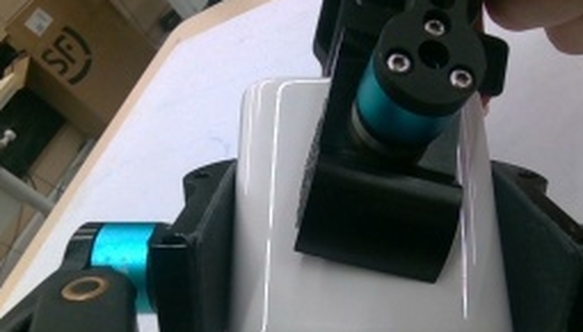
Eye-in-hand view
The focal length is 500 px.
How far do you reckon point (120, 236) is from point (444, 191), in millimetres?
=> approx 52 millimetres
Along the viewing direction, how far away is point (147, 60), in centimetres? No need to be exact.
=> 257 centimetres, roughly.
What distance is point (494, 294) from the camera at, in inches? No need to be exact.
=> It's 3 inches away.
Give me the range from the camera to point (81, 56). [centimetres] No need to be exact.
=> 233 centimetres.
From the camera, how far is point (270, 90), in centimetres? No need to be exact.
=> The camera is 10 centimetres from point (270, 90).
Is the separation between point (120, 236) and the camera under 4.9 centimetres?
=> no
